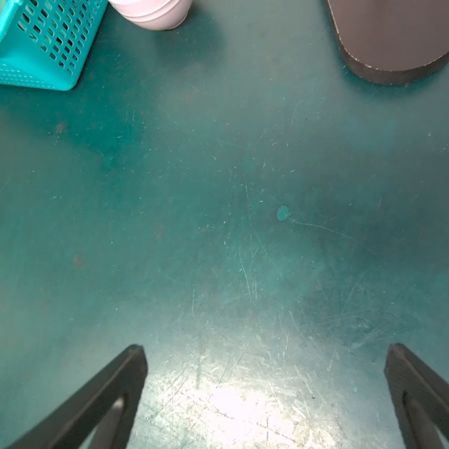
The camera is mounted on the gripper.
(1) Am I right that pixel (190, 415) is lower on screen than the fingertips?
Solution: Yes.
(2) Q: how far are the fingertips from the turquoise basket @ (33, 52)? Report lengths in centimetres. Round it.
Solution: About 41 centimeters.
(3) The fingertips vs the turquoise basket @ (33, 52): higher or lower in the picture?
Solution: Lower.
